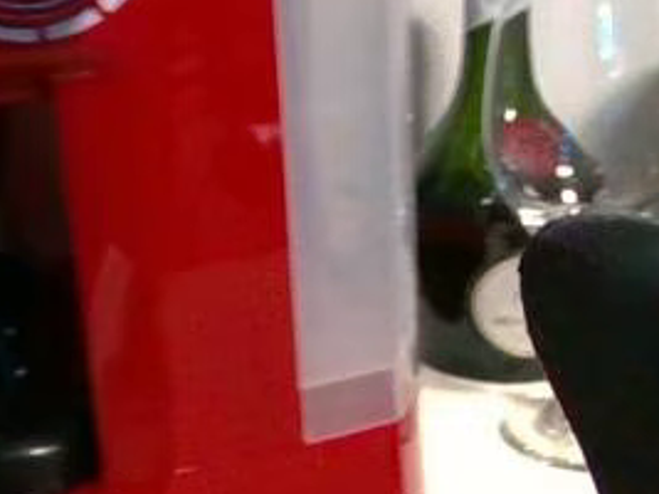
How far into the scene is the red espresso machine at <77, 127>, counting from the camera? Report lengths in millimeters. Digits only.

277

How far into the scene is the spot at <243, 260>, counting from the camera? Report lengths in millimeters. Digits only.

304

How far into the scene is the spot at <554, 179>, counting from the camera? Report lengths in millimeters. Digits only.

427

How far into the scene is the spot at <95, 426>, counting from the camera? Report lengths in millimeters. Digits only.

311

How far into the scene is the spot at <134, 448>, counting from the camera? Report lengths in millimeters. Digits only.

308

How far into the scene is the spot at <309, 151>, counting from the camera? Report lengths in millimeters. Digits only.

306

